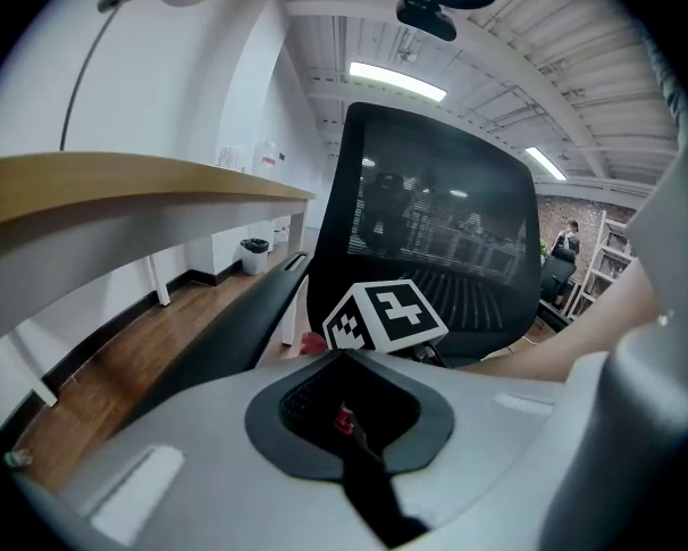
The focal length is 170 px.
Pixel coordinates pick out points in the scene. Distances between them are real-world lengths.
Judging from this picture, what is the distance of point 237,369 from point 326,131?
16.103 feet

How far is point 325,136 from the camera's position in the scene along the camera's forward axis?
3.68m

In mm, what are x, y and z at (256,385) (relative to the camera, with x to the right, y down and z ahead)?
(-40, 51, 66)

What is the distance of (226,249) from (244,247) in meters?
0.18

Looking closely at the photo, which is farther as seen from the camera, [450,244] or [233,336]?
[450,244]

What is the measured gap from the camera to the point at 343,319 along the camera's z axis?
147mm

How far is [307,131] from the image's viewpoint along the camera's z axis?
108.62 inches

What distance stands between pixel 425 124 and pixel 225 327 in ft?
1.52

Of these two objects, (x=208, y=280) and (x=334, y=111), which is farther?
(x=334, y=111)

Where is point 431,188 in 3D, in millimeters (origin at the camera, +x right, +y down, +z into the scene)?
(157, -154, 264)

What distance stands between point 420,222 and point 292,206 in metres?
0.34

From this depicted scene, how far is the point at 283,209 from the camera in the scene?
1.258 feet

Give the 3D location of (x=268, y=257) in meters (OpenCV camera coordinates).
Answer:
(-0.906, -0.215, 1.941)

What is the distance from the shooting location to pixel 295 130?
7.595ft

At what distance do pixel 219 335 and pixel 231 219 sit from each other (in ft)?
0.57

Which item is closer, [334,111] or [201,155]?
[201,155]

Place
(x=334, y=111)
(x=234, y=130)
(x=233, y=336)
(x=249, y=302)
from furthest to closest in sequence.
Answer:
(x=334, y=111) > (x=234, y=130) > (x=249, y=302) > (x=233, y=336)

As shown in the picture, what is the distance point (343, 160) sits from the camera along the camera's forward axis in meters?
0.25

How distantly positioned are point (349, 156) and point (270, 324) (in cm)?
27.7

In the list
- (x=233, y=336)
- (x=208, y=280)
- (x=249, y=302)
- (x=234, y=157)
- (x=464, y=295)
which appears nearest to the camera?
(x=233, y=336)

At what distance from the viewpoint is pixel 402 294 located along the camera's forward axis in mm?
145

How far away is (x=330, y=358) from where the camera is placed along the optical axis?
96 millimetres

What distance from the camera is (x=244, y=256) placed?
55.74 inches
